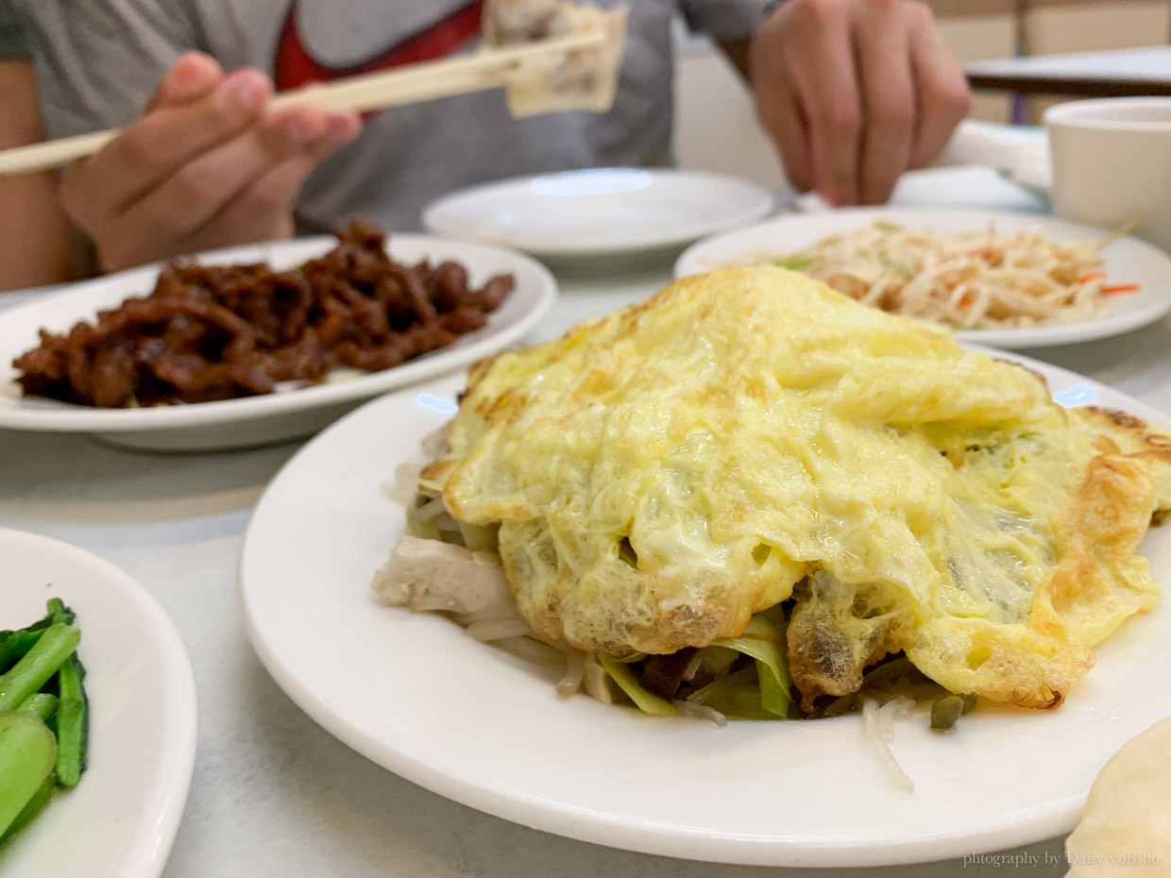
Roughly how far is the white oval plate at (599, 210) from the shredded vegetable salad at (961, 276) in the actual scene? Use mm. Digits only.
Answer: 235
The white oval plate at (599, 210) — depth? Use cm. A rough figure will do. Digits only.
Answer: 60
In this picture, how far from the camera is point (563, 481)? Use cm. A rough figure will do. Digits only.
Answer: 25
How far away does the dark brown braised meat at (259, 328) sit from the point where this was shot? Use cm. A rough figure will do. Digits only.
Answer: 39
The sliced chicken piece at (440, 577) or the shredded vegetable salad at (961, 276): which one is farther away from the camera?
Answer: shredded vegetable salad
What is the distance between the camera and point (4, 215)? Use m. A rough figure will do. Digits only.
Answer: 0.53
